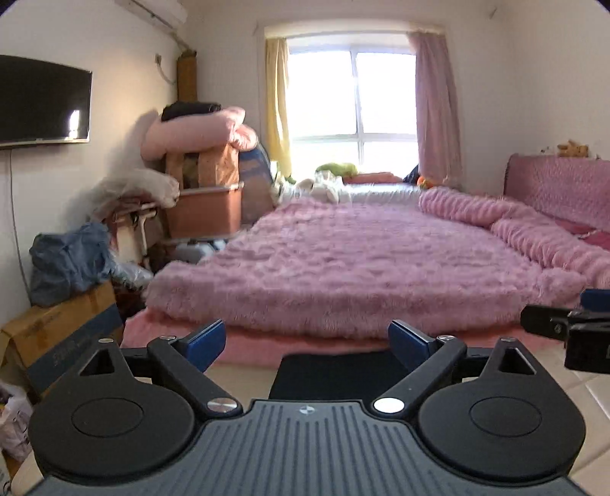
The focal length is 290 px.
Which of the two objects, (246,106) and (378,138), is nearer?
(246,106)

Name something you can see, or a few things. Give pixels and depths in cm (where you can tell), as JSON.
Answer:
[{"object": "brown storage bin", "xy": [206, 210], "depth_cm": 186.8}, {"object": "pink headboard", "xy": [557, 183]}, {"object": "dark television", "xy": [42, 101]}, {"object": "bright window", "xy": [353, 103]}, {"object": "yellow curtain", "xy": [277, 103], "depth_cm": 218.1}, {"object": "cardboard box", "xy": [46, 336]}]

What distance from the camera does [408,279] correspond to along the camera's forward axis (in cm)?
62.8

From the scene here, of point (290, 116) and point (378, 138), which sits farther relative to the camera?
point (378, 138)

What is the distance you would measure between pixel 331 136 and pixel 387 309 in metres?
2.420

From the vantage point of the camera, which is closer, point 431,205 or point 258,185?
point 431,205

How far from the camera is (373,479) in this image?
38 millimetres

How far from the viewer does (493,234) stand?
1236 mm

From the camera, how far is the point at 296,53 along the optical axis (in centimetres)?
230.6

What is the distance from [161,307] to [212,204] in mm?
1364

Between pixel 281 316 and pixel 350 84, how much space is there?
103.34 inches

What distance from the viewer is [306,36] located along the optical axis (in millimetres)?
2064

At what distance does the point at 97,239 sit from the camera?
1068mm

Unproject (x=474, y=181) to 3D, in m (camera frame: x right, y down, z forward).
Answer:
(1.518, -0.655, 2.164)

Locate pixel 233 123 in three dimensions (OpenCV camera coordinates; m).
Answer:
(-0.477, -0.854, 1.672)

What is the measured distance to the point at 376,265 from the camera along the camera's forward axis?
2.597 feet

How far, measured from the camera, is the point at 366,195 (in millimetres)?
2267

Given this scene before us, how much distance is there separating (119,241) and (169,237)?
0.537 meters
